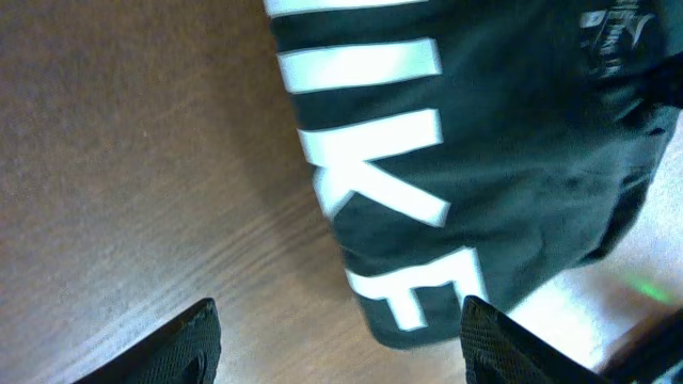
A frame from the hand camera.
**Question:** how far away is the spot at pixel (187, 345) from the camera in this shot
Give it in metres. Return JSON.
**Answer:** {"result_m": 0.077}

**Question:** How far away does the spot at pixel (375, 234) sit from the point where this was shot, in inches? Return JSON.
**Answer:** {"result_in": 7.5}

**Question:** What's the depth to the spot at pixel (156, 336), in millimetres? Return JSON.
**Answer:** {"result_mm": 70}

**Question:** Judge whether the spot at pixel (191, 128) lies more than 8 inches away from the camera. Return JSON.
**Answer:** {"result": false}

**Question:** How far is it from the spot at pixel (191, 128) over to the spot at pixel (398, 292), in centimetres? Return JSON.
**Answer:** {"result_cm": 14.6}

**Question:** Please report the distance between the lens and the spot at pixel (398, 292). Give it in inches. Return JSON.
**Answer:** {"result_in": 8.2}

